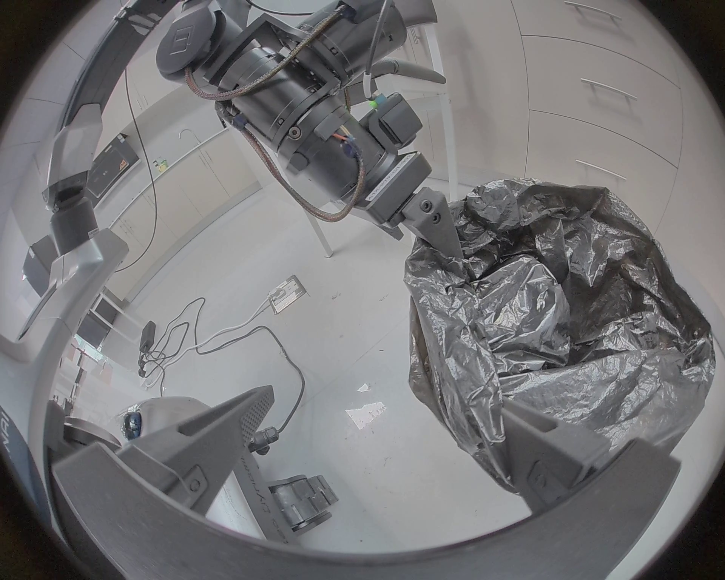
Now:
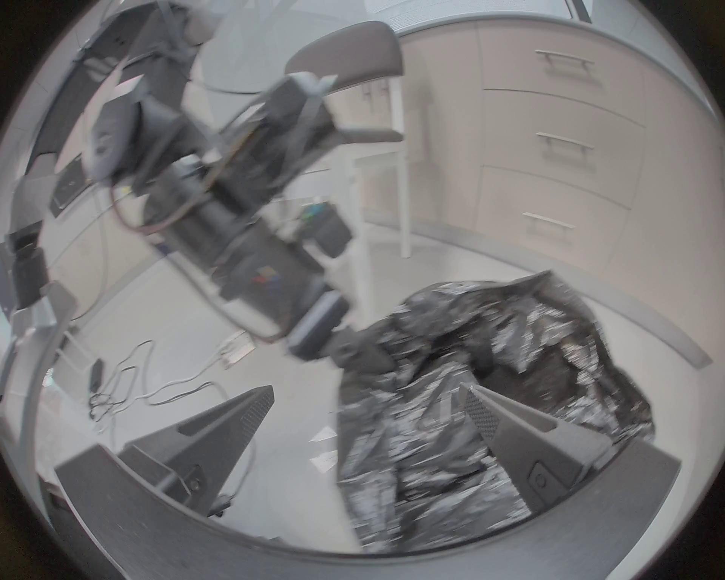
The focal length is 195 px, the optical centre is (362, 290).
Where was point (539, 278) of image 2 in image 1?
[597, 195]
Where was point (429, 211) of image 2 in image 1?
[477, 158]
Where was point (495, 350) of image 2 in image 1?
[565, 254]
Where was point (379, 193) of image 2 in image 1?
[423, 142]
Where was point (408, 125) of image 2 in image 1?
[448, 71]
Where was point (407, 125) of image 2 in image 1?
[447, 71]
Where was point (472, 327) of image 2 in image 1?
[540, 231]
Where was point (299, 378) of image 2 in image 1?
[348, 319]
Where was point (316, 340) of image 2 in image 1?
[395, 203]
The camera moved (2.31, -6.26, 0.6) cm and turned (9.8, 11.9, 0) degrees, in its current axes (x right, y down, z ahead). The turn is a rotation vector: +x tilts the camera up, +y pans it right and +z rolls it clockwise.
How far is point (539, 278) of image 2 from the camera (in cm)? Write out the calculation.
Same point in image 1: (597, 195)
Lens distortion: too large to triangulate
Depth ~ 15.7 cm
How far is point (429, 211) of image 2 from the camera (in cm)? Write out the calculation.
Same point in image 1: (477, 158)
Lens distortion: too large to triangulate
Depth ~ 69.4 cm
